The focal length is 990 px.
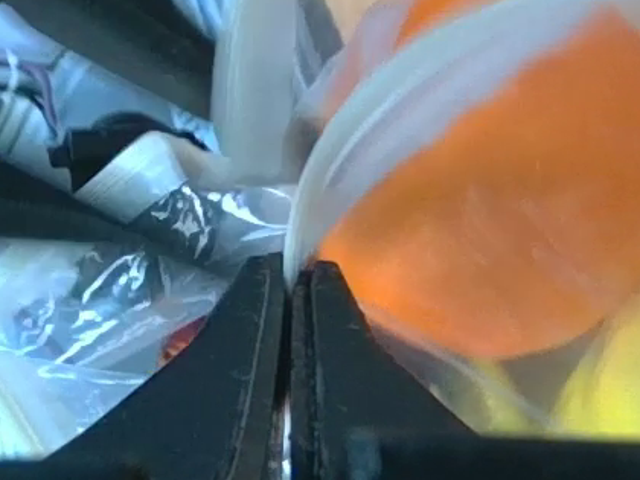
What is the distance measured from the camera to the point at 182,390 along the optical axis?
0.093 metres

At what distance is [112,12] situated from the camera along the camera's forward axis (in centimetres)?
13.6

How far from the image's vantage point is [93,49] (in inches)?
6.03

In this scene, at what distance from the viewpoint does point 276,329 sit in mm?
112

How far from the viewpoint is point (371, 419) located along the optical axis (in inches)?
3.35

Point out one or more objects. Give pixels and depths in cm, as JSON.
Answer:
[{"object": "orange", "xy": [538, 188], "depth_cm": 16.9}]

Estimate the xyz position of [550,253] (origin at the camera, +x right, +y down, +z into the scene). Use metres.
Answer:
(0.039, 0.002, 0.170)

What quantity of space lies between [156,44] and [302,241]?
36 mm

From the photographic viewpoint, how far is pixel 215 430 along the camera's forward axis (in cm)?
8.2

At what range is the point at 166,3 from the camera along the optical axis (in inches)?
5.56

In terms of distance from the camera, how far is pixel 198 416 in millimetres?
85

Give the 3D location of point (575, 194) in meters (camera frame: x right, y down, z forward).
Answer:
(0.044, -0.008, 0.171)
